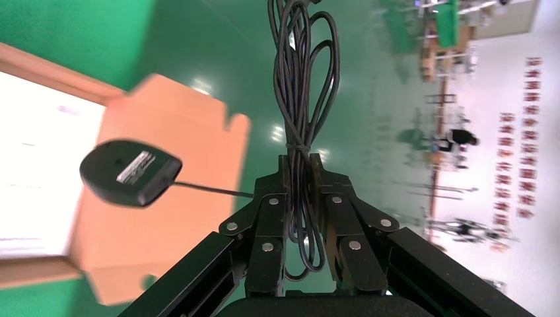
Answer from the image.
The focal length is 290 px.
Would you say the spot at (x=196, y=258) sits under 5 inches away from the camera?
yep

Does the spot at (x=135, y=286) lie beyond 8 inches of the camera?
yep

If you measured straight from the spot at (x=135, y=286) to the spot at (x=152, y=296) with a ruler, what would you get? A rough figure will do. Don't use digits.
sixteen inches

